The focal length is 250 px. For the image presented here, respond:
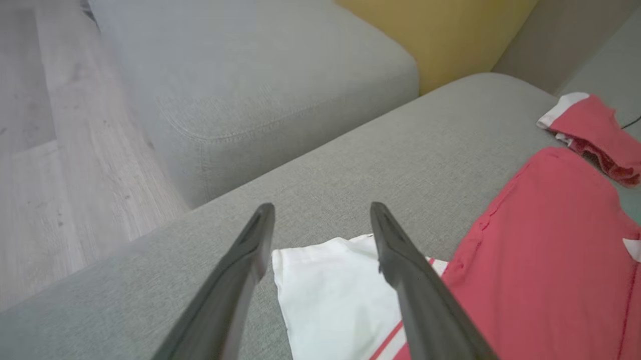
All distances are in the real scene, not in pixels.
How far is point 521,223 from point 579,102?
0.290m

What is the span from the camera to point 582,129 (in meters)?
0.340

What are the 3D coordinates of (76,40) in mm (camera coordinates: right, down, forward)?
(-1103, -683, 1035)

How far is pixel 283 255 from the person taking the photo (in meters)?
0.219

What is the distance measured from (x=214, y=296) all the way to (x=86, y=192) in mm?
826

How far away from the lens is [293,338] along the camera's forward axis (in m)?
0.181

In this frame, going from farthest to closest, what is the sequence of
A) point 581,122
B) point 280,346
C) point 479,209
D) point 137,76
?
point 137,76, point 581,122, point 479,209, point 280,346

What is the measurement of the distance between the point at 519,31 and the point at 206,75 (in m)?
0.797

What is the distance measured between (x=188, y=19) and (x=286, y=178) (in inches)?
17.49

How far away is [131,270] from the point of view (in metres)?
0.211

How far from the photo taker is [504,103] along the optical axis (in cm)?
41.7

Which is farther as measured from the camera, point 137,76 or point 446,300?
point 137,76

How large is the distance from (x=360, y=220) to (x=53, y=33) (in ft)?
5.600

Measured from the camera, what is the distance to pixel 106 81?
89.4 cm

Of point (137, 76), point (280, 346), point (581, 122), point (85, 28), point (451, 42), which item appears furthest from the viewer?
point (85, 28)

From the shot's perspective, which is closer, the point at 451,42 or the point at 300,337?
the point at 300,337

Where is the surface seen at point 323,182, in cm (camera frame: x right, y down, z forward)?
(0.4, -0.9, 28.0)

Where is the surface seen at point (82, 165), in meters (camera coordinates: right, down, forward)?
(-0.685, -0.073, 0.678)

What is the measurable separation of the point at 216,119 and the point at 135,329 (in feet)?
0.908

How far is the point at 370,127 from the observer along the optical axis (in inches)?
14.61

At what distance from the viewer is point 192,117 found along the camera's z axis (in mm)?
359

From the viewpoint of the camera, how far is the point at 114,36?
50.3 cm
